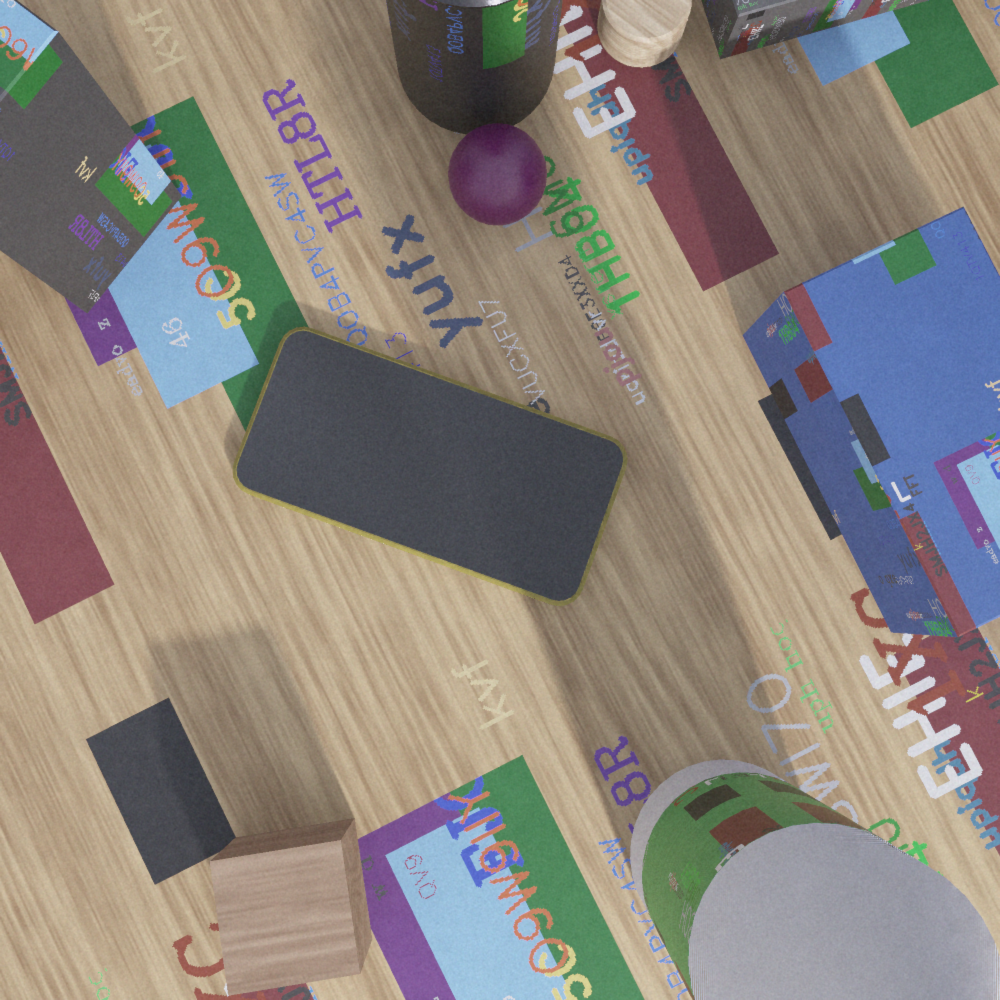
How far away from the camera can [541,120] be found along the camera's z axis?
0.54 meters

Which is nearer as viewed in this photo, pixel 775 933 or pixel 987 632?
pixel 775 933

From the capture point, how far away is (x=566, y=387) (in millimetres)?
526

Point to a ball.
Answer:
(497,174)

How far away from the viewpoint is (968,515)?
0.45 m

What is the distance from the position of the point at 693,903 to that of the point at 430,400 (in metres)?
0.23

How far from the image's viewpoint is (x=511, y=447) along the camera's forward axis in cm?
51.6

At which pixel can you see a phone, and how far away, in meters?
[430, 466], 0.515 meters

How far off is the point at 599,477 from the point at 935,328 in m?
0.14

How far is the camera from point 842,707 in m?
0.52

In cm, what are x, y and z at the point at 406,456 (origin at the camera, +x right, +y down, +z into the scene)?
(-3.8, -1.8, 51.5)

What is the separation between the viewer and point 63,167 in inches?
17.03

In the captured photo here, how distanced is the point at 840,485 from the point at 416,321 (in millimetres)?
183

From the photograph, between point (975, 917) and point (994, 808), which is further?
point (994, 808)

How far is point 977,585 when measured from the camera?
44.5 cm

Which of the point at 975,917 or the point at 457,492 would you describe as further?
the point at 457,492

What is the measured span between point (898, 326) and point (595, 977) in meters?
0.28

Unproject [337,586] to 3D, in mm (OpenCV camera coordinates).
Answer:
(-66, 35, 519)

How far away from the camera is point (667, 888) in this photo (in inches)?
16.21
